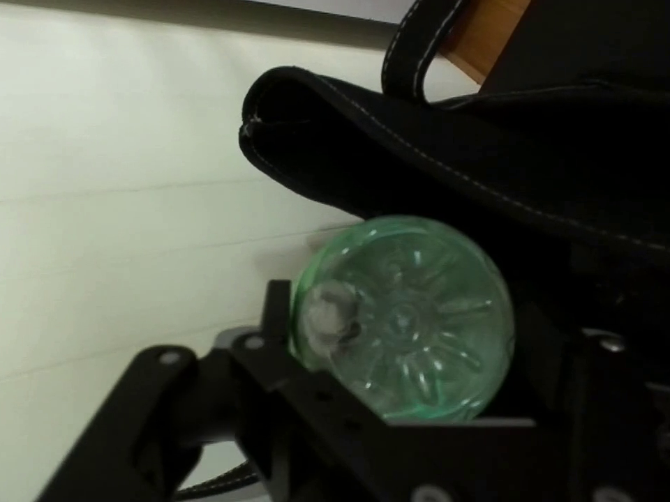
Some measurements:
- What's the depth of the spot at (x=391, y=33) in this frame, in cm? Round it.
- 110 cm or so.
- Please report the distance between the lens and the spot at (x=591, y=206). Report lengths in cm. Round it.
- The spot at (x=591, y=206) sits about 19 cm away.
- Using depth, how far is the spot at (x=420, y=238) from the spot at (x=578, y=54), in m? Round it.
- The distance is about 0.41 m.
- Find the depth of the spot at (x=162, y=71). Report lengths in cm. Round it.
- Looks like 63 cm.
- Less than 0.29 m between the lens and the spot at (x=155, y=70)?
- no
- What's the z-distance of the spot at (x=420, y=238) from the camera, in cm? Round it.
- 16 cm or so.
